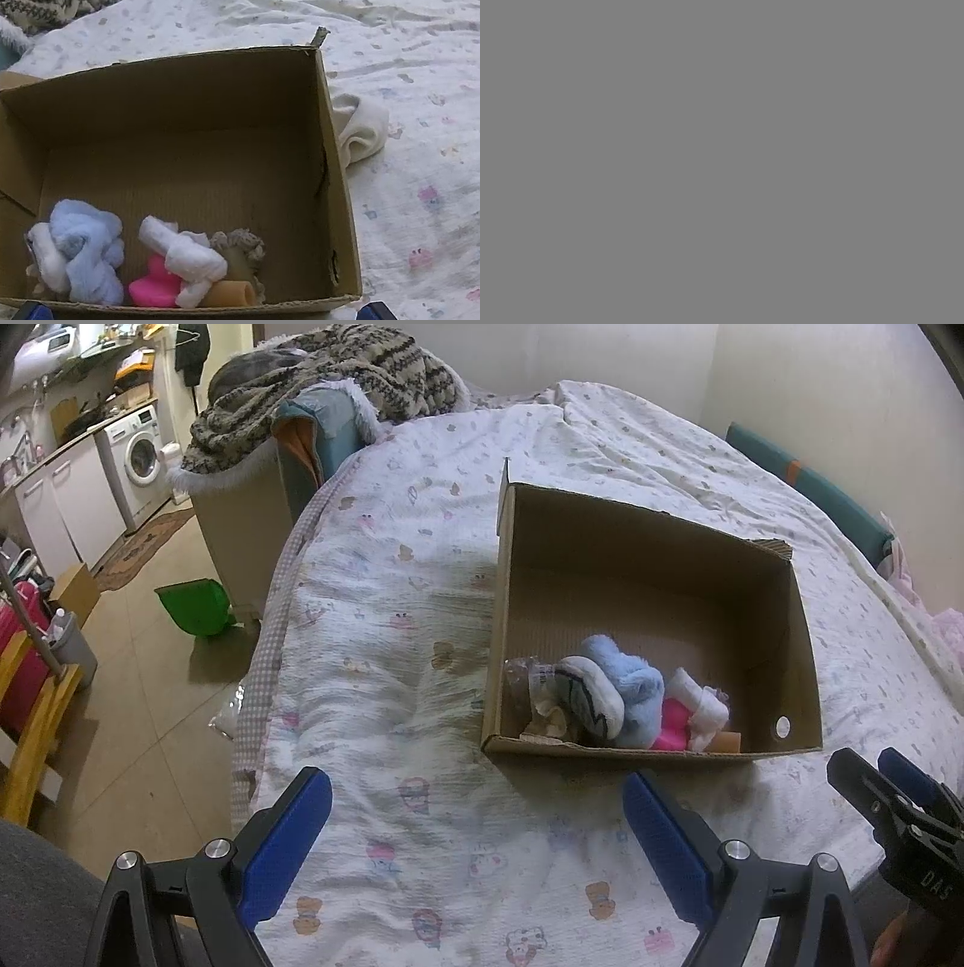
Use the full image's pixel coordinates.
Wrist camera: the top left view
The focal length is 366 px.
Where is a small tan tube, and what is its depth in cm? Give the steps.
Location: (232, 295)
Edges: (207, 293), (255, 293)
Apparent size = 255 - 207 = 48 px
Real size ≈ 3.4 cm
Distance from the camera = focal length * real size / apparent size = 366 * 3.4 / 48 = 25.9 cm
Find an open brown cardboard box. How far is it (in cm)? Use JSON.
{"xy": [342, 206], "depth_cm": 21.3}
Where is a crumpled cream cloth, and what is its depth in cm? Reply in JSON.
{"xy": [362, 132], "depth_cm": 33.1}
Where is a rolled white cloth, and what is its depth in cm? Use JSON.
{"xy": [187, 254], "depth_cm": 24.6}
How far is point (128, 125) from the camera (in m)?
0.343
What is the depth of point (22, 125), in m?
0.324
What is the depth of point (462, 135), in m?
0.353
